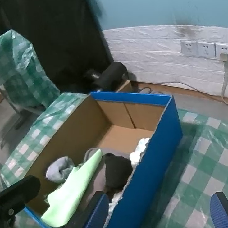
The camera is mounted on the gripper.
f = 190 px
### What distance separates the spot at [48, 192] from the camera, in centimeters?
around 39.0 cm

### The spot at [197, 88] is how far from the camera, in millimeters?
around 966 mm

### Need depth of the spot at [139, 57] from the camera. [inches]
around 42.7 in

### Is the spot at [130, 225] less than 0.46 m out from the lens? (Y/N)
Y

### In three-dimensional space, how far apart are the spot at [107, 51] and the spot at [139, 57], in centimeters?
around 22.4 cm

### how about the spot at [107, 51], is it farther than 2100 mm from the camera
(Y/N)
N

